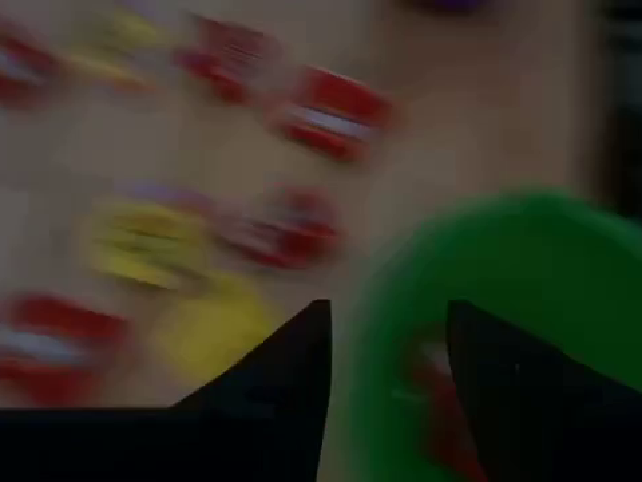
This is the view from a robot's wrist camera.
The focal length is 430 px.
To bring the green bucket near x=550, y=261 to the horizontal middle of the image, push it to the left.
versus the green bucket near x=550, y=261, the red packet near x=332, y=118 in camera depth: farther
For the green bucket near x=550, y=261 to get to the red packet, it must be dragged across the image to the left.
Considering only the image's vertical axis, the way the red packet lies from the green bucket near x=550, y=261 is up.
